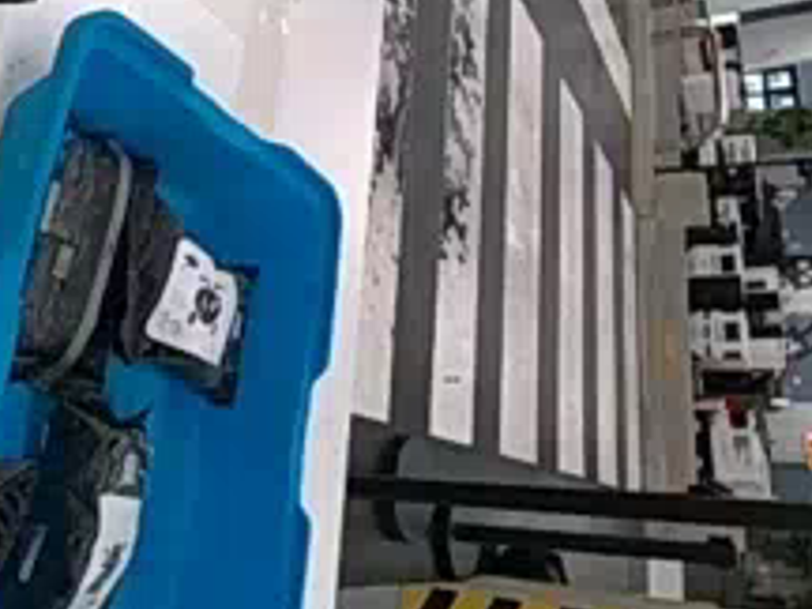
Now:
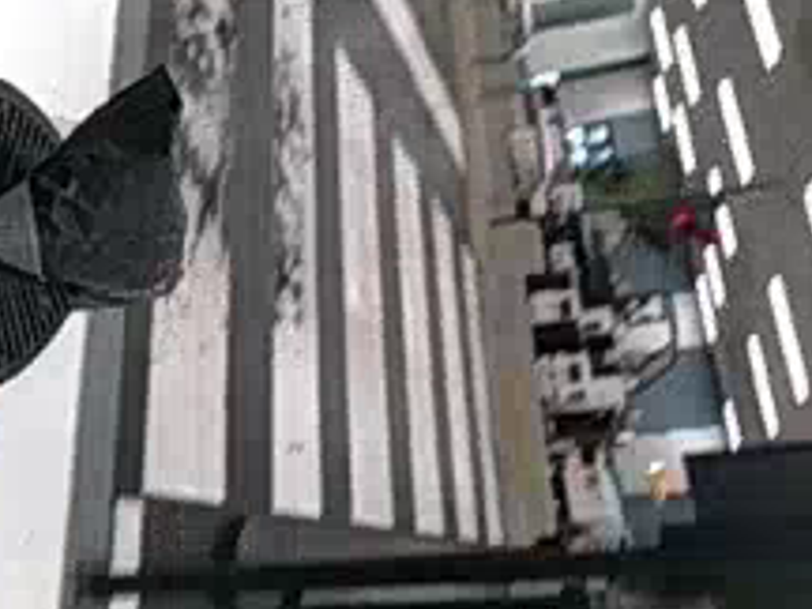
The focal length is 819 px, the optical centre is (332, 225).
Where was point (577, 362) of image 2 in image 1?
[734, 321]
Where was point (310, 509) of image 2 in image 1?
[461, 437]
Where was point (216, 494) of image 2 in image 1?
[381, 413]
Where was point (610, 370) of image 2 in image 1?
[771, 331]
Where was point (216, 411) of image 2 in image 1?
[385, 339]
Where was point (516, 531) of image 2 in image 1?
[655, 483]
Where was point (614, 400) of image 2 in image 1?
[773, 362]
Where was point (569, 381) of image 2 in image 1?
[725, 339]
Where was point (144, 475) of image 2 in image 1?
hidden
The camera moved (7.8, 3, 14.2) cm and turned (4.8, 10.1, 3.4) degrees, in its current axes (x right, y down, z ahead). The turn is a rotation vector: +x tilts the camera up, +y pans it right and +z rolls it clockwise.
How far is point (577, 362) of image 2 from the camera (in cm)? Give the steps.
In image 1: (734, 321)
Lens distortion: small
With the camera's turn undone = (734, 321) rotated by (-4.8, -10.1, -3.4) degrees = (578, 364)
Disparity in y = 364 - 362 = 2 px, too small to triangulate
Estimated depth ≈ 916.4 cm
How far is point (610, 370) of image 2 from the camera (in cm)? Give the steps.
In image 1: (771, 331)
Lens distortion: small
With the camera's turn undone = (771, 331) rotated by (-4.8, -10.1, -3.4) degrees = (611, 371)
Disparity in x = 611 - 610 = 1 px, too small to triangulate
Estimated depth ≈ 987.6 cm
